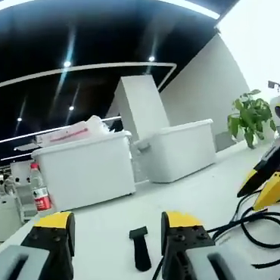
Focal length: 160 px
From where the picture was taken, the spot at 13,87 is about 2.31 meters away.
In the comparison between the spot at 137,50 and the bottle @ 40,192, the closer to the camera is the bottle @ 40,192.
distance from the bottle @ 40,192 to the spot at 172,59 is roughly 3.45 meters
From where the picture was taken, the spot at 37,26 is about 1.45 meters away.
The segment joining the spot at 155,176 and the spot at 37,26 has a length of 2.38 meters.
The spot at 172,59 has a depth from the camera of 3.13 meters.
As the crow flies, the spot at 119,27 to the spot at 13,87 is 2.34 meters.
